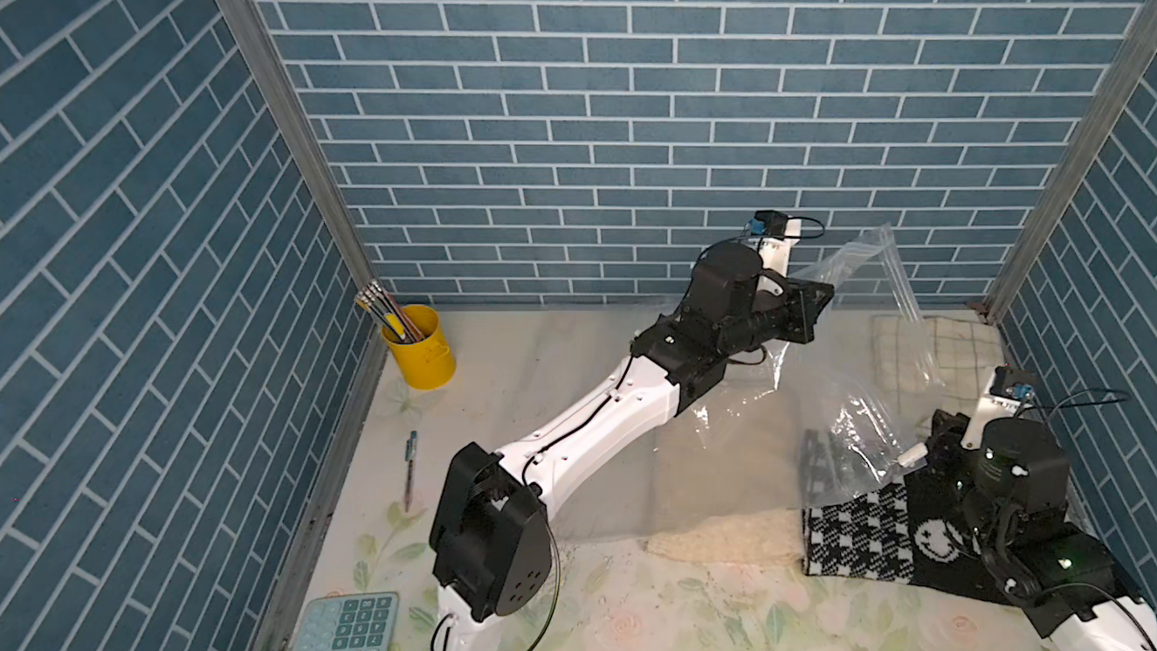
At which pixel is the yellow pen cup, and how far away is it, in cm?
(427, 363), 105.8 cm
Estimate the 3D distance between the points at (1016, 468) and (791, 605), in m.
0.436
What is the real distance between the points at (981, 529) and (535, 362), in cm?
77.4
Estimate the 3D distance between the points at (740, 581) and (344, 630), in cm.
52.7
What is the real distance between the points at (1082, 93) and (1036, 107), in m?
0.063
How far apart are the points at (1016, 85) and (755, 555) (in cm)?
77.1
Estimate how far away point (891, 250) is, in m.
0.893
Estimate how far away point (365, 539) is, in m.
0.933
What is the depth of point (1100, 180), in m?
0.982
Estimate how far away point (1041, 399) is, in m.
1.145
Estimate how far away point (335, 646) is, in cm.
82.0
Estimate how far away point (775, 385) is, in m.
0.836
